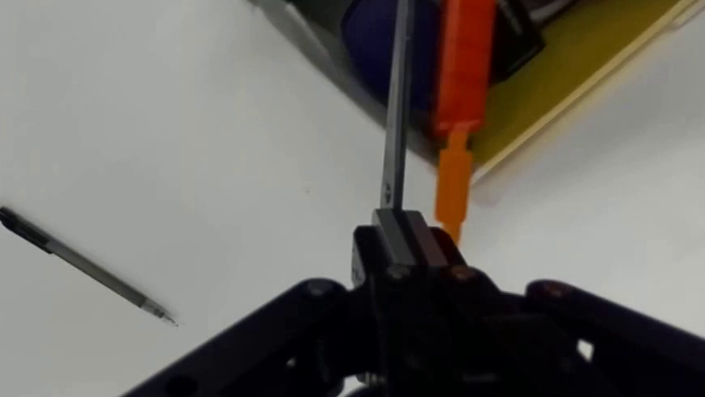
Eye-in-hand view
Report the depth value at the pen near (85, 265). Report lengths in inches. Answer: 15.0 inches.
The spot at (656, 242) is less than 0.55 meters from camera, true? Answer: Yes.
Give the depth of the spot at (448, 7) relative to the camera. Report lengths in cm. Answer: 22.8 centimeters.
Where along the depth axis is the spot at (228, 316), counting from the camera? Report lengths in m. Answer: 0.402 meters.
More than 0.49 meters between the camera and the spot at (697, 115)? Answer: No.
